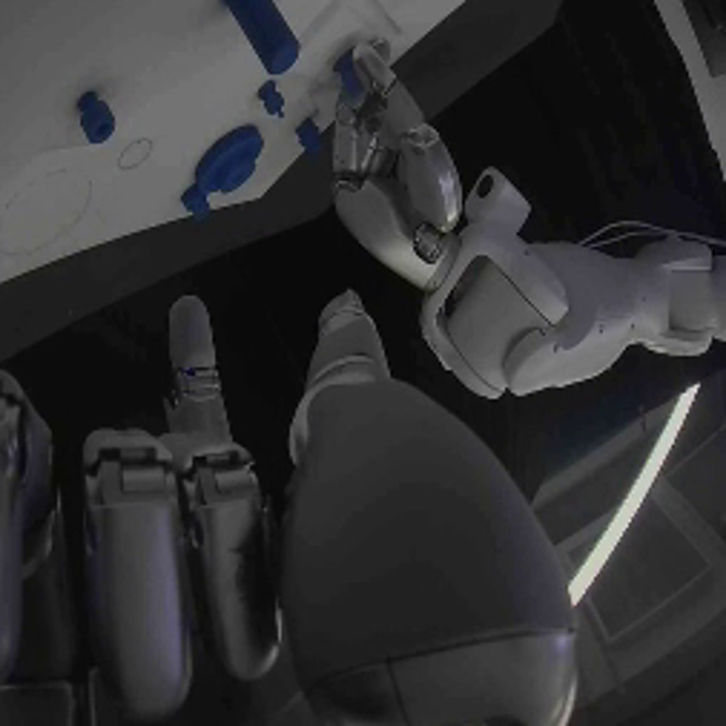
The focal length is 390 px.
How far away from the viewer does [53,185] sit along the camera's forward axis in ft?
0.531

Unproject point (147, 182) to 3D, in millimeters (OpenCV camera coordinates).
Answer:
(-153, -111, 245)

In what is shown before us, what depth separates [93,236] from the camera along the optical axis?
243 millimetres

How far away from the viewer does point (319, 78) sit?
11.64 inches

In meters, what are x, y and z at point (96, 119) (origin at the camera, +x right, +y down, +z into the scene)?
(-0.104, -0.083, 0.121)

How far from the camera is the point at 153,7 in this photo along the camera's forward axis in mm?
112

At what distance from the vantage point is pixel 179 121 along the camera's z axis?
0.676 feet

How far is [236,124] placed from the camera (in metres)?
0.273

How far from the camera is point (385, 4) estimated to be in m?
0.250

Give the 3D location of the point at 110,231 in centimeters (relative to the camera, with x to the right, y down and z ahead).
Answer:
(-19.6, -8.9, 25.8)

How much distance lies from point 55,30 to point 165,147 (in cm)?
14.4

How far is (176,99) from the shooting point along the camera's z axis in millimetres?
180

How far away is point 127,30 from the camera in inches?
4.39

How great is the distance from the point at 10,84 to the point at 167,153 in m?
0.155
